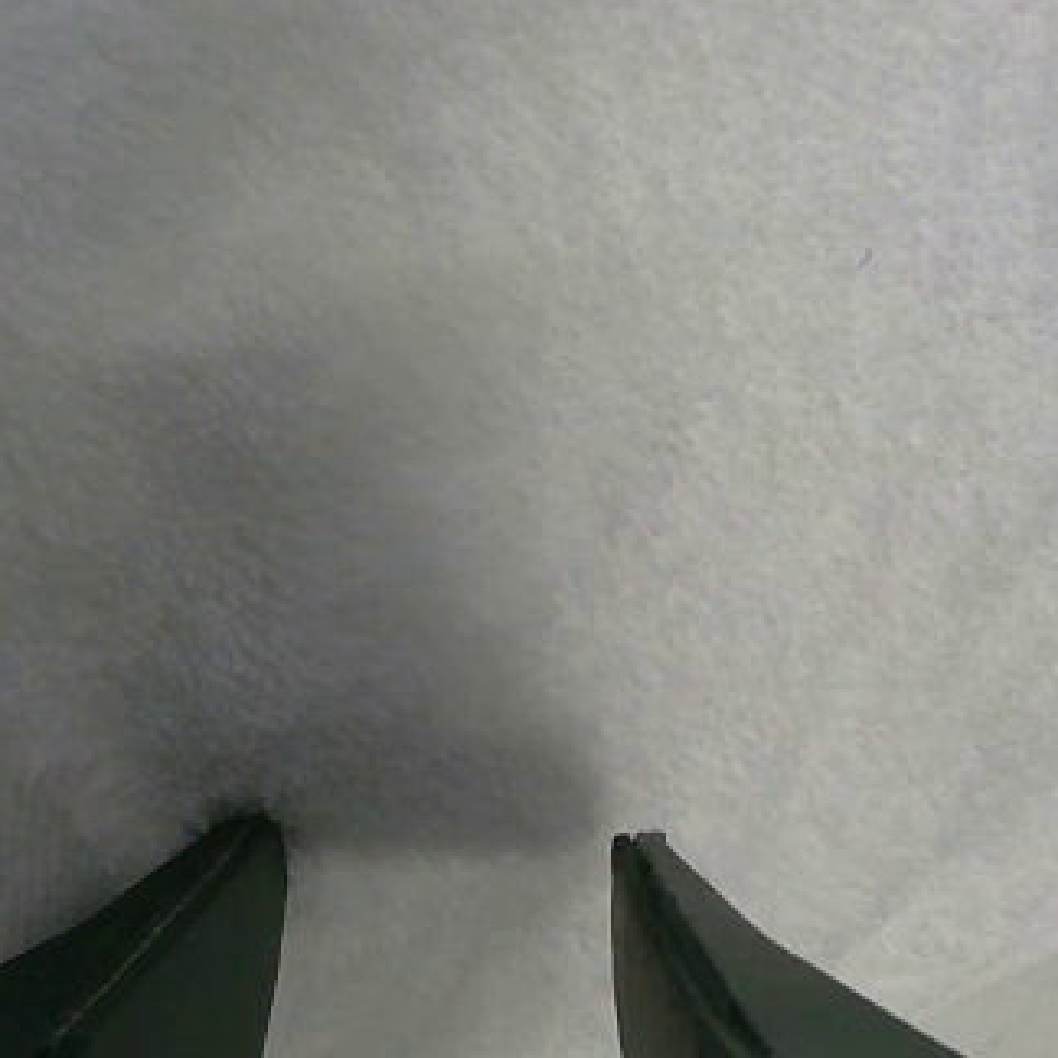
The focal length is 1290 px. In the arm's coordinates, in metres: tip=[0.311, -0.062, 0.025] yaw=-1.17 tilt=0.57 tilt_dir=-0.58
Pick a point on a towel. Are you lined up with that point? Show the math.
Towel: pixel (465, 390)
Spot straight below the gripper: (415, 821)
Error right in the picture ~ 0.008 m
Error up in the picture ~ 0.052 m
Picture right, in the arm's axes = (cos(yaw), sin(yaw)) = (cos(-1.17), sin(-1.17)) = (0.390, -0.921)
Picture up, in the arm's axes = (-sin(yaw), cos(yaw)) = (0.921, 0.390)
Move = error right * picture right + error up * picture up = 0.008 * (0.390, -0.921) + 0.052 * (0.921, 0.390) = (0.051, 0.013) m
Goal = tip + move = (0.311, -0.062) + (0.051, 0.013) = (0.362, -0.049) m
Length of the move = sqrt(0.051**2 + 0.013**2) = 0.053 m
Lined up (within 0.02 m)? 0.053 >= 0.02, so no
